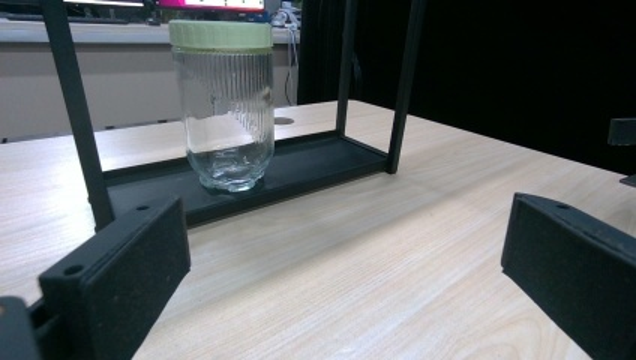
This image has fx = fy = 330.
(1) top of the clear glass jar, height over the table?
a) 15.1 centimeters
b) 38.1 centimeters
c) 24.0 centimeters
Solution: a) 15.1 centimeters
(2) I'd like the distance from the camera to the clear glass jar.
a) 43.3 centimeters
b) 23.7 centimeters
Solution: b) 23.7 centimeters
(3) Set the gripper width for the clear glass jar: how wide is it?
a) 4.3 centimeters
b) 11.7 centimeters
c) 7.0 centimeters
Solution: c) 7.0 centimeters
